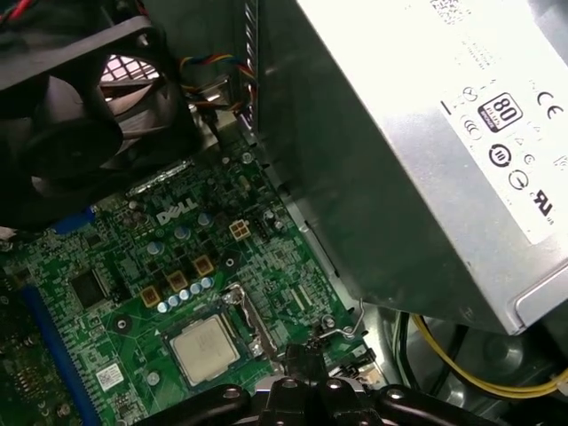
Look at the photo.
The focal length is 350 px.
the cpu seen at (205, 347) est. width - 1.3 in
